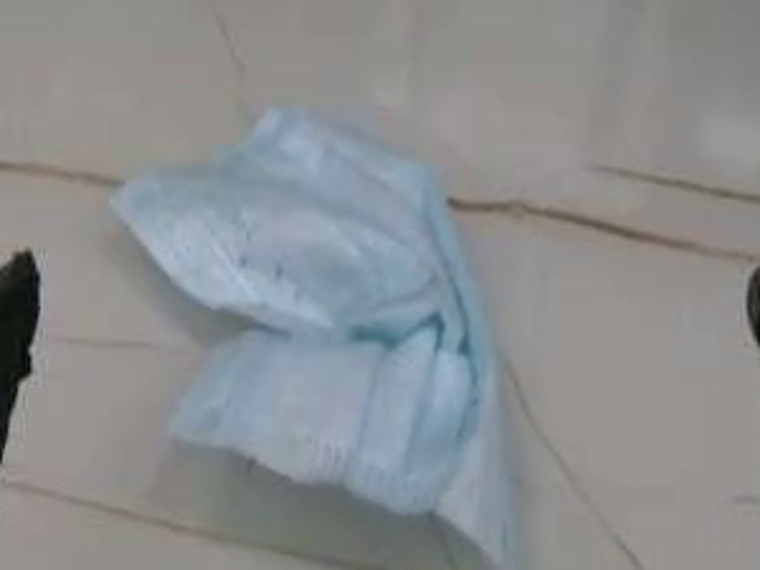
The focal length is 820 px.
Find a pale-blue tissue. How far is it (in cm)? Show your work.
Pixel: (340, 328)
Edges: (181, 401), (484, 318)
Span in pixels = √((484 − 181)² + (401 − 318)²) = 314 px
True span ≈ 8.8 cm
Distance = focal length × true span ÷ span in pixels = 820 × 8.8 ÷ 314 = 23.0 cm
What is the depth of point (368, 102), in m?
0.337
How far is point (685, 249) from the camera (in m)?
0.284
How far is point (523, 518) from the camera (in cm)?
21.0
